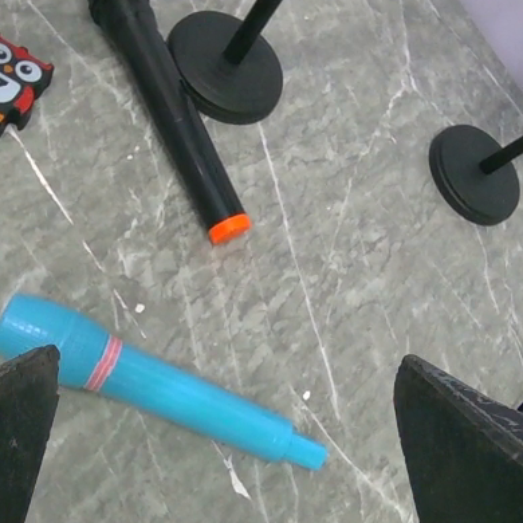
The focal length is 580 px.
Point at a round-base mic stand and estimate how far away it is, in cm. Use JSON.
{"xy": [223, 55], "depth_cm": 49.9}
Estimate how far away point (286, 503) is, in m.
0.41
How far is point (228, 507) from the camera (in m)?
0.39
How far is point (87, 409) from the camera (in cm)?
37.1
